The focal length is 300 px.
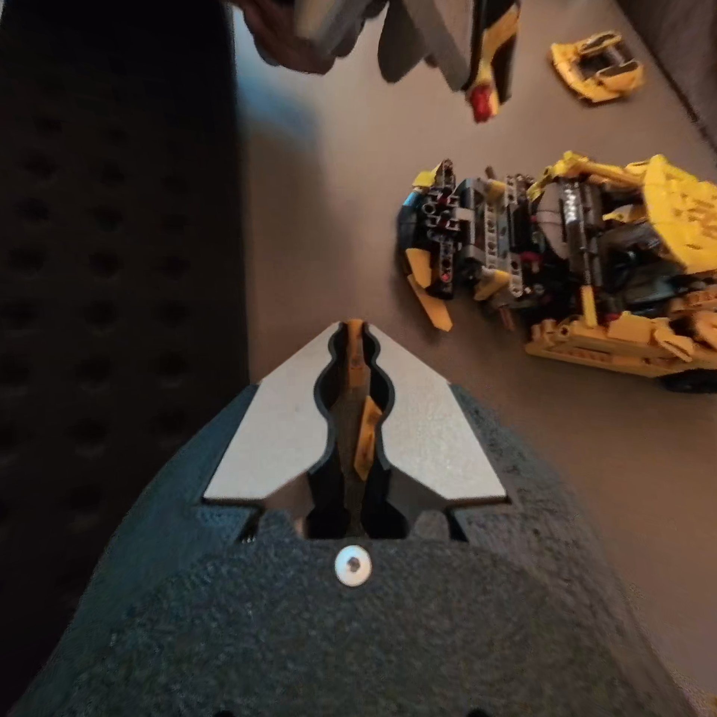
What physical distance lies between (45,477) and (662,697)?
150 millimetres

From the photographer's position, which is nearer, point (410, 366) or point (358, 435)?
point (410, 366)

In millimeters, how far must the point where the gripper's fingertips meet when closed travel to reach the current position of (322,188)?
94

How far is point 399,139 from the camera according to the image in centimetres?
21.0

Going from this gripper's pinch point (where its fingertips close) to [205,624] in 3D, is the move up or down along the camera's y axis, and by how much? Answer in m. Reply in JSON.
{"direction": "down", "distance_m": 0.053}

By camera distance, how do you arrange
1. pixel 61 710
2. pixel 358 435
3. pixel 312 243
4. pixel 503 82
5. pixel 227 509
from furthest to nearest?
pixel 312 243 > pixel 358 435 > pixel 503 82 > pixel 227 509 > pixel 61 710

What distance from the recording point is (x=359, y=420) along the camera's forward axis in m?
0.15

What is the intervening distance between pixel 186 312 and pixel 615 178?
244mm

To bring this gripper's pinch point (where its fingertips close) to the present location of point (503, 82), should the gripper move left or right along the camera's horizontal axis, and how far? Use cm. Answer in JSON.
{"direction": "right", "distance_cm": 4.5}

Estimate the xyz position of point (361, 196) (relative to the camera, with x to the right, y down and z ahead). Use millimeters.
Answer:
(2, -101, 187)

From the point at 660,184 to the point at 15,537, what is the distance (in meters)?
0.30

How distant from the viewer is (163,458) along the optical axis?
0.346ft

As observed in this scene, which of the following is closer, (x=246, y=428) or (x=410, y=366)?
(x=246, y=428)

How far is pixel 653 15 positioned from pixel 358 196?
0.49 m

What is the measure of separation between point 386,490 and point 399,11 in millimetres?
178

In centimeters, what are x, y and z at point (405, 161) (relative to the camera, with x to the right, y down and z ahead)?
(3.2, -13.4, 20.6)

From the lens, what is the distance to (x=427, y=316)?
6.94 inches

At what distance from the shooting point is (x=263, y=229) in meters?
0.16

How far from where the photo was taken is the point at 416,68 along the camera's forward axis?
0.774ft

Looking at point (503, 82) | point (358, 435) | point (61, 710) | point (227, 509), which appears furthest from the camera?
point (358, 435)

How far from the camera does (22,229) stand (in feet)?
0.37

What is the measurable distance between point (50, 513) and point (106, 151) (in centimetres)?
14.3

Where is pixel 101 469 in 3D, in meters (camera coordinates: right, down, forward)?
(-0.085, 0.037, 0.100)

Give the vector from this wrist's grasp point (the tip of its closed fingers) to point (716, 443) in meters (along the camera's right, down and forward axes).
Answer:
(0.253, 0.075, 0.060)

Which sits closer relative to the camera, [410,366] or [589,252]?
[410,366]

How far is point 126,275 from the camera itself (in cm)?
11.9

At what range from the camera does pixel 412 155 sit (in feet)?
0.69
